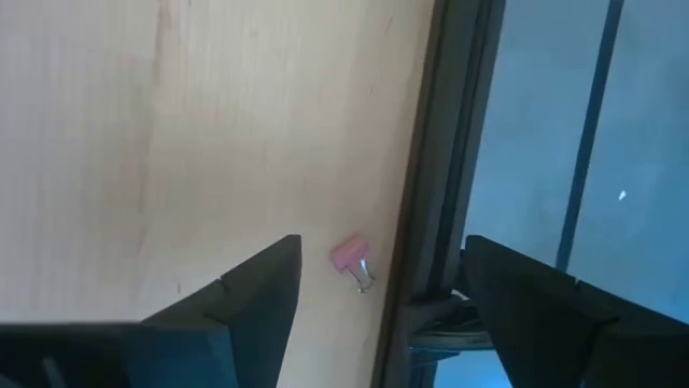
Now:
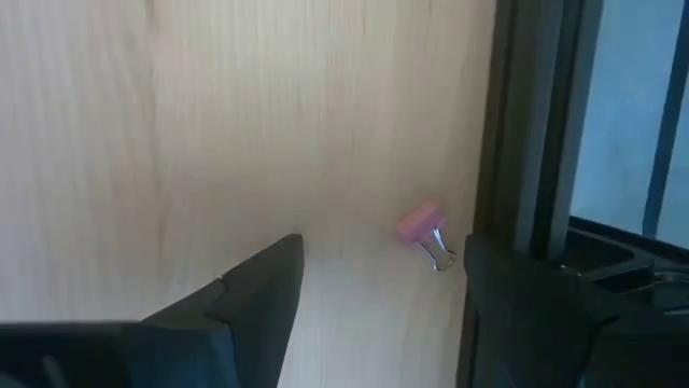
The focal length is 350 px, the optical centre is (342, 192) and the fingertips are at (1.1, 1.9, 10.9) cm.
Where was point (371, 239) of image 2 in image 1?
[310, 264]
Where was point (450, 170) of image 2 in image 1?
[375, 215]
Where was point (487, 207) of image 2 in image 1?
[400, 245]
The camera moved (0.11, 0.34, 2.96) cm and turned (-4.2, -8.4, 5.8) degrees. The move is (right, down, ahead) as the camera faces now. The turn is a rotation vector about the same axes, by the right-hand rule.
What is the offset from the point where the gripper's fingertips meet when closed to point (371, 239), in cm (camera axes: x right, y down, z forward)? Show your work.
Match in image 1: (310, 264)
Lens distortion: small
Corrected for the turn = (310, 264) rotated by (4.2, 8.4, -5.8) degrees = (367, 238)
Disparity in x = 367 - 371 = -4 px, too small to triangulate
Depth by eye: about 10.9 cm
Right of the camera = (x - centre x) * depth / focal length = (371 - 342) * 10.9 / 350 = 0.9 cm
Down from the camera = (y - centre y) * depth / focal length = (239 - 192) * 10.9 / 350 = 1.5 cm
From the fingertips = (right, down, depth) - fingertips = (0.9, 1.5, 10.9) - (1.1, 1.9, 10.9) = (-0.2, -0.4, 0.0) cm
Is that point where the fingertips would close? yes
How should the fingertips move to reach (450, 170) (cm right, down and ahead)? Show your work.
Match in image 1: (375, 215)
Lens distortion: small
Corrected for the turn = (375, 215) rotated by (4.2, 8.4, -5.8) degrees = (429, 183)
Disparity in x = 429 - 450 = -21 px
Pixels from centre = 429 - 342 = 87 px
Depth = (focal length * move right - pixels from centre * move ahead) / disparity = (350 * 0.11 - 87 * 2.96) / (-21) = (38.5 - 257.52) / (-21) = -219.02 / (-21) = 10.4 cm
Right of the camera = (x - centre x) * depth / focal length = (450 - 342) * 10.4 / 350 = 3.2 cm
Down from the camera = (y - centre y) * depth / focal length = (170 - 192) * 10.4 / 350 = -0.7 cm
From the fingertips = (right, down, depth) - fingertips = (3.2, -0.7, 10.4) - (1.1, 1.9, 10.9) = (2.1, -2.6, -0.5) cm
Is that point where the fingertips would close? no
